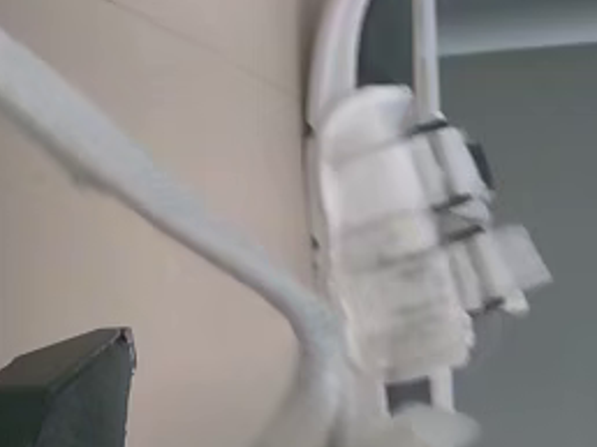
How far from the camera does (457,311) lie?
322 mm

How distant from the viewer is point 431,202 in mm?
320

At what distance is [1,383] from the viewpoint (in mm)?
79

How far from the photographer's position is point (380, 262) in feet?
1.043

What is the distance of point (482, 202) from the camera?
0.340m

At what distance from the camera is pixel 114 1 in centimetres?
18.7

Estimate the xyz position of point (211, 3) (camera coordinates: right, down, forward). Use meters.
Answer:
(-0.022, -0.056, 0.242)

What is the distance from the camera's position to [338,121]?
0.320 m

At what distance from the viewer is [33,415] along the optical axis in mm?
71

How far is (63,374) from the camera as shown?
3.13 inches
